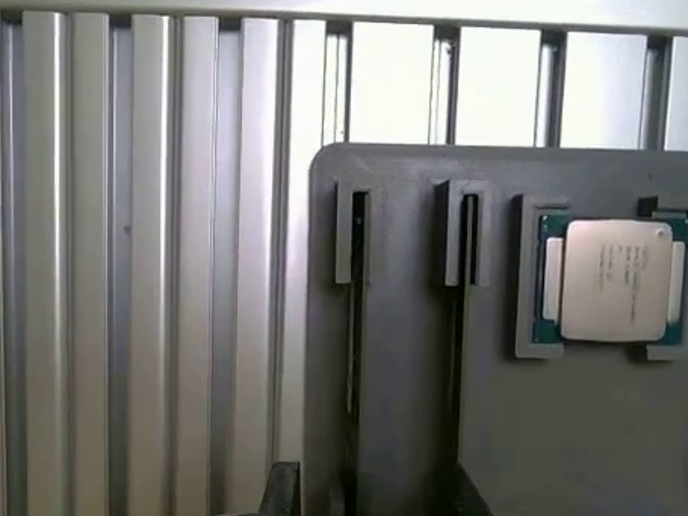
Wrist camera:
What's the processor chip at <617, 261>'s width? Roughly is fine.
The width across the processor chip at <617, 261> works out to 38 mm.
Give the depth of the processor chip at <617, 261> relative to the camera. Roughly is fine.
The z-distance from the camera to the processor chip at <617, 261> is 204 mm.
